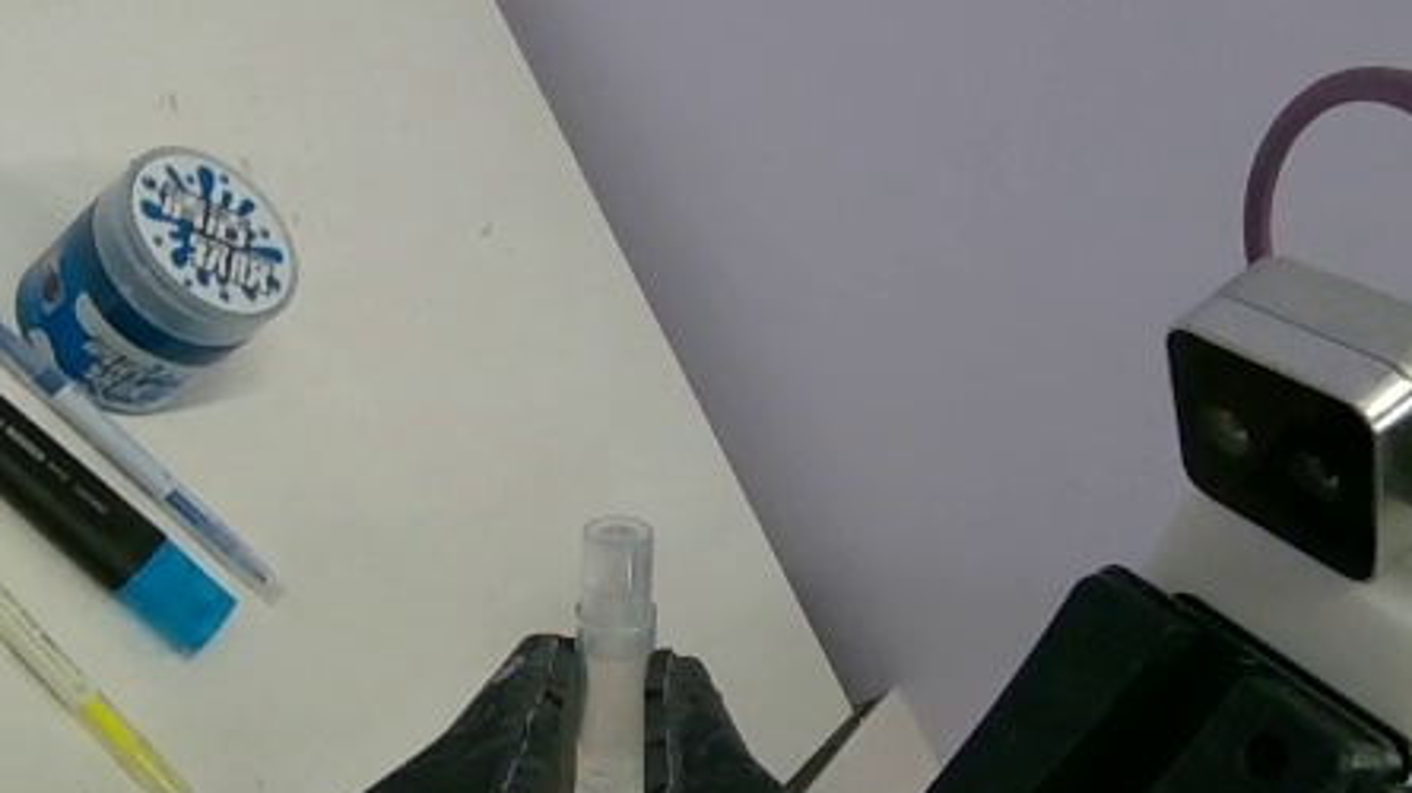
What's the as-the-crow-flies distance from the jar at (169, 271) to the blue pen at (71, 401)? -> 6.4 centimeters
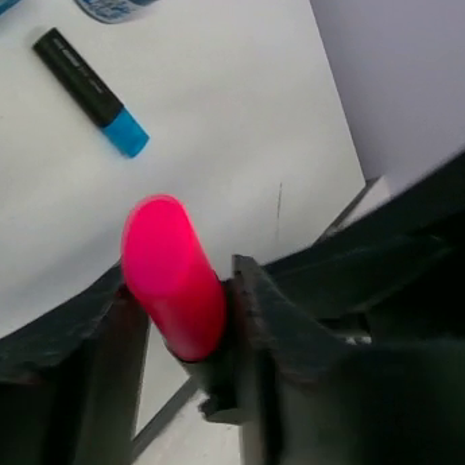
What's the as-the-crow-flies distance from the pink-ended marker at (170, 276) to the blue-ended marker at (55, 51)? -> 28.7 centimeters
